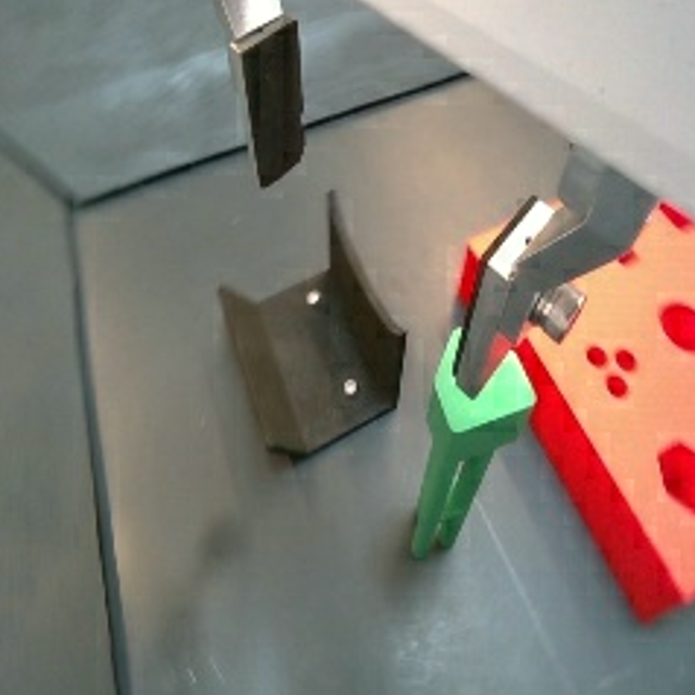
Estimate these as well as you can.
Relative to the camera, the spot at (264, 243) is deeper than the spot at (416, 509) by 11.4 centimeters.
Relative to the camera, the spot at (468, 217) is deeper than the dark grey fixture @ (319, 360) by 8.3 centimeters.
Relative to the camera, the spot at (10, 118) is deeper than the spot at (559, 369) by 13.7 centimeters.
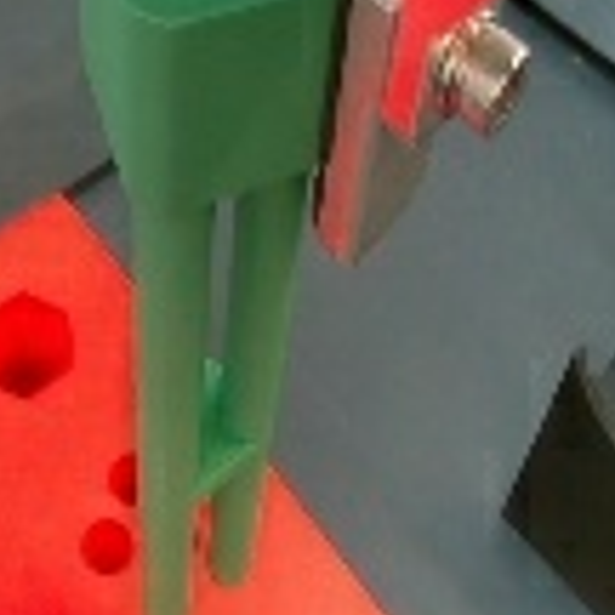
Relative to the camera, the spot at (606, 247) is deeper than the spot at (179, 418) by 28.6 centimeters.
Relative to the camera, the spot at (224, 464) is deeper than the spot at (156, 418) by 2.7 centimeters.
